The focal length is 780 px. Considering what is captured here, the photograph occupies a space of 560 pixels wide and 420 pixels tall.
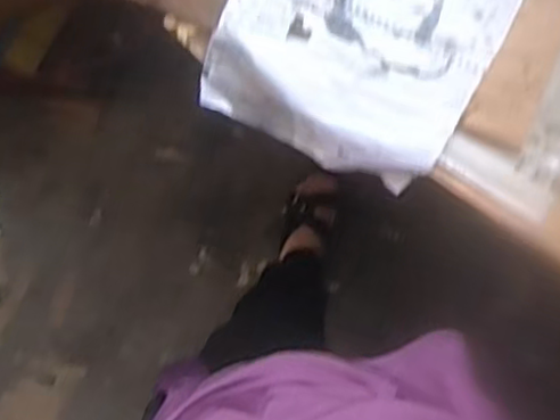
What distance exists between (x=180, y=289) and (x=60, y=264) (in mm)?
204

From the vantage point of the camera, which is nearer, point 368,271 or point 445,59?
point 445,59

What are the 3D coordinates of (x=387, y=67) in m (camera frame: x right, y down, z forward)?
(0.071, -0.094, 0.509)

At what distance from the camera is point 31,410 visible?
1.342 metres

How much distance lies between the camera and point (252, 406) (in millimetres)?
476

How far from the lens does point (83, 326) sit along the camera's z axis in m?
1.327

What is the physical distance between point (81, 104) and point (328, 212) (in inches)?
17.57

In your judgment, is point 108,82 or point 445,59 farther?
point 108,82

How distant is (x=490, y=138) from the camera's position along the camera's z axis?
51.6cm

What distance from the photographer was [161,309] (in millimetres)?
1326

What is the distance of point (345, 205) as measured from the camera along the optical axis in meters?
1.265

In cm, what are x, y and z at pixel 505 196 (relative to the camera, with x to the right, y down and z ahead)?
(15.1, -1.0, 53.0)

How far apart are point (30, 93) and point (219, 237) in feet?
1.311

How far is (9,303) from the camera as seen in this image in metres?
1.306

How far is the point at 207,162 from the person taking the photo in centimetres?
130.8

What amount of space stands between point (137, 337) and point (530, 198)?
0.921m

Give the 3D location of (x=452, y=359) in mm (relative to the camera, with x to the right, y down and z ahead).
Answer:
(108, 92, 506)

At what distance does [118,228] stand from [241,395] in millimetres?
878

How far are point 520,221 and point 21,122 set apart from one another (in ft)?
3.278

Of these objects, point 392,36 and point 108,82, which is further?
point 108,82

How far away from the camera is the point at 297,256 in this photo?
1263 millimetres
